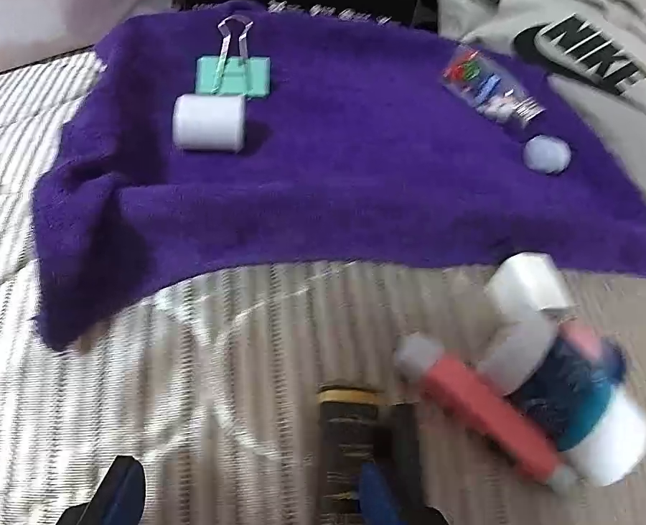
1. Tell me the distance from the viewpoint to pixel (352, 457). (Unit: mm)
Around 129 mm
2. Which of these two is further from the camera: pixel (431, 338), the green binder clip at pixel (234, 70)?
The green binder clip at pixel (234, 70)
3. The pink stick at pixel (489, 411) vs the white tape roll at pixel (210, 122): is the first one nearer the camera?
Yes
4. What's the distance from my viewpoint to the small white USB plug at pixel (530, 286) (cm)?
Around 17.2 cm
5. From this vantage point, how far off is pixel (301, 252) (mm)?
Around 178 mm
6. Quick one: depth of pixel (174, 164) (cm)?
Around 20.4 cm
